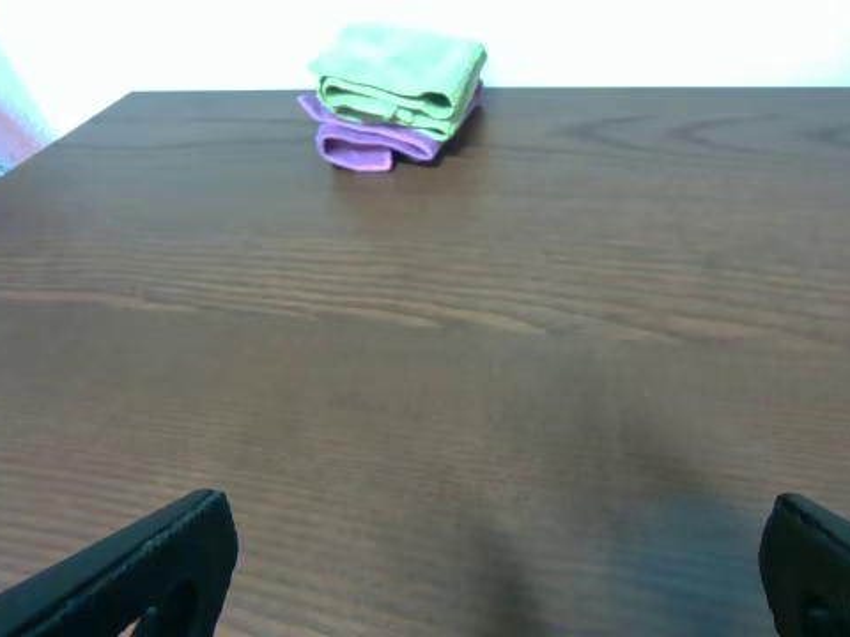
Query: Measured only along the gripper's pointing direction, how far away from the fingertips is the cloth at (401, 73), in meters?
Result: 0.424
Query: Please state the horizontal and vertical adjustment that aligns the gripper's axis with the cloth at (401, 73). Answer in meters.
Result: 0.073 left and 0.048 up
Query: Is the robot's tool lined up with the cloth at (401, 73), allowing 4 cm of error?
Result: no
